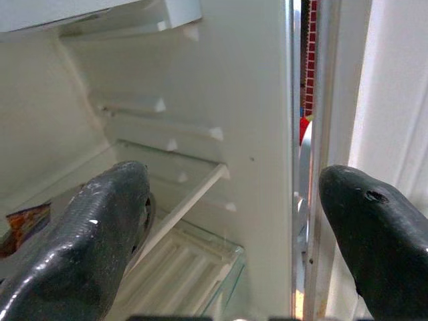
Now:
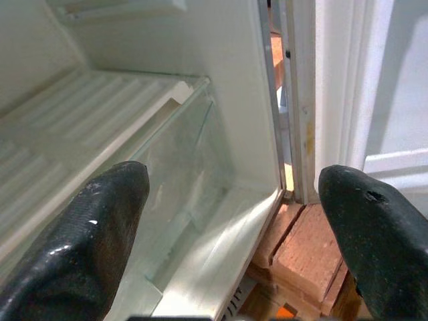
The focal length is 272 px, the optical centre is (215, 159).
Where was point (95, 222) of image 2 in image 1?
on the gripper
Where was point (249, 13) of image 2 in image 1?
[283, 234]
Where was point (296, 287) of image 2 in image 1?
out of view
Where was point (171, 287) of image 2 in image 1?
out of view
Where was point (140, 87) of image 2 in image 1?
[190, 259]
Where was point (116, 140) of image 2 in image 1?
out of view
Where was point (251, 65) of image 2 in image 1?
[280, 256]
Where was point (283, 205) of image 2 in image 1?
out of view
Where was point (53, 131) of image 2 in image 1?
[120, 299]
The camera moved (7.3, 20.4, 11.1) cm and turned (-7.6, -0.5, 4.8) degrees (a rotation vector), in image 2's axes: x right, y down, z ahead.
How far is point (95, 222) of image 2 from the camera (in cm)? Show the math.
Same point in image 1: it moves with the camera, so can't triangulate
Estimated depth ≈ 6.2 cm
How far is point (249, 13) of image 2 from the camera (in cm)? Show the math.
Same point in image 1: (283, 234)
Lens distortion: small
Without the rotation = (283, 234) rotated by (7.6, 0.5, -4.8) degrees = (288, 191)
Shift in y = 191 - 13 = 178 px
Pixels from centre = 191 - 159 = 32 px
Depth = (focal length × move down - pixels from centre × move ahead) / shift = (272 × 20.4 - 32 × 11.1) / 178 = (5548.8 - 355.2) / 178 = 5193.6 / 178 = 29.2 cm
